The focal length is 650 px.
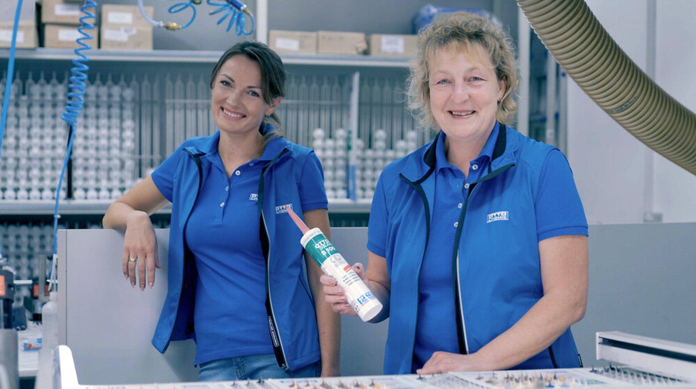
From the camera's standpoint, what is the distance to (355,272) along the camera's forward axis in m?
1.13

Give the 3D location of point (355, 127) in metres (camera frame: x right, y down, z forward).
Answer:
(0.04, -0.34, 3.24)

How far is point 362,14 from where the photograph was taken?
12.0ft

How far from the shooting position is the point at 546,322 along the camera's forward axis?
1.08 m

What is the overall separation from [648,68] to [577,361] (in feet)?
6.46

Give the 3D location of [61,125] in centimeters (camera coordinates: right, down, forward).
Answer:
(-136, -33, 306)

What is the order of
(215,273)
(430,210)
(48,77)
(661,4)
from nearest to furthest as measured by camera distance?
(430,210), (215,273), (661,4), (48,77)

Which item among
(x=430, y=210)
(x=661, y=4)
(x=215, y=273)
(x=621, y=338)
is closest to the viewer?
(x=621, y=338)

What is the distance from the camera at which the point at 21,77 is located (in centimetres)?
322

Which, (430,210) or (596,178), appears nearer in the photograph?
(430,210)

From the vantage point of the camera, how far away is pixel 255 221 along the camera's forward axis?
4.72 ft

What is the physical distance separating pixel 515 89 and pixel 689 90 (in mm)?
1602

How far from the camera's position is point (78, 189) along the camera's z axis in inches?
119

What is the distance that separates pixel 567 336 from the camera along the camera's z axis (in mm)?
1188

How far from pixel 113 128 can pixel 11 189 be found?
0.53 m

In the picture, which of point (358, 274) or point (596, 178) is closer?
point (358, 274)

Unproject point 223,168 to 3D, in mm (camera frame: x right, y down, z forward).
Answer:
(-291, -62, 1513)

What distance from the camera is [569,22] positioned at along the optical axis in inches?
54.2

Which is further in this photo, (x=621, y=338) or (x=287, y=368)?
(x=287, y=368)

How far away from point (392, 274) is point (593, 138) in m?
2.29

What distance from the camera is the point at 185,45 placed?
11.3 feet

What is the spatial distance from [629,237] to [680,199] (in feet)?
3.12

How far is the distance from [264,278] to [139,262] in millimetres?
306
